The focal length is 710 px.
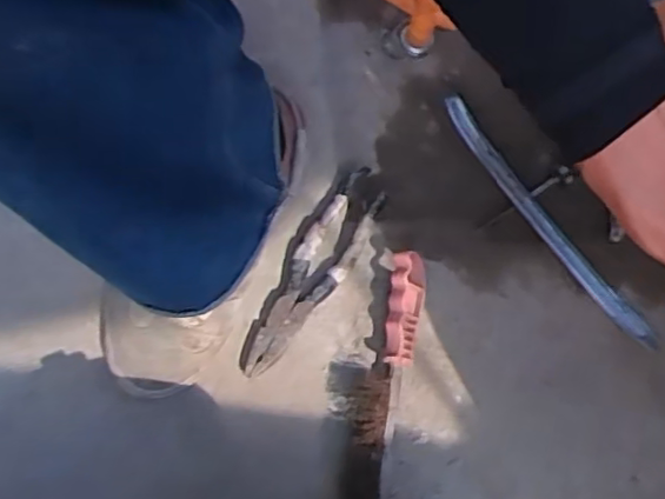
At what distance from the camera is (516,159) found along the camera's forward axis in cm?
69.2

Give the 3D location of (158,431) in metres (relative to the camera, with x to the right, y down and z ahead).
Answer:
(-0.145, 0.151, 0.588)

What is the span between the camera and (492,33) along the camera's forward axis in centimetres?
37.0

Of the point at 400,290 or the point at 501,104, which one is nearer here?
the point at 400,290

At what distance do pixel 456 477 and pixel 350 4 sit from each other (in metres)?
0.48

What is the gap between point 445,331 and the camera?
0.62 metres

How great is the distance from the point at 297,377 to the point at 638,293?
1.032 feet

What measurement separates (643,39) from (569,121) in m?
0.05

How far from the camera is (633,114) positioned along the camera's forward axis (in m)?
0.37

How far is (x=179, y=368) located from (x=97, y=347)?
84 millimetres

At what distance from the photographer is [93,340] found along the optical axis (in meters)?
0.60

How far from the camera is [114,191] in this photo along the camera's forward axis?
0.34 m

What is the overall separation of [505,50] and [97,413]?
426 mm

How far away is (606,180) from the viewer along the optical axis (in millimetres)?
381

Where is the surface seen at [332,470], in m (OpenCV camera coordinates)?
(0.000, 0.176, 0.565)

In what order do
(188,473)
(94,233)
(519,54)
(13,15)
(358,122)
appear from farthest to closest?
1. (358,122)
2. (188,473)
3. (519,54)
4. (94,233)
5. (13,15)

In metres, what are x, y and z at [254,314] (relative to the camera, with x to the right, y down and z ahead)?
(-0.067, 0.057, 0.616)

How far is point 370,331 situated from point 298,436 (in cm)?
11.0

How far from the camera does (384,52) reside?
0.73 metres

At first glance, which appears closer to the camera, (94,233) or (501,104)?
(94,233)

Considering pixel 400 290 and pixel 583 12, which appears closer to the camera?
pixel 583 12

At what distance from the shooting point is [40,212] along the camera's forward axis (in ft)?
0.97

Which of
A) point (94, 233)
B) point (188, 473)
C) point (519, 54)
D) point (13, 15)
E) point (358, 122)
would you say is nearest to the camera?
point (13, 15)
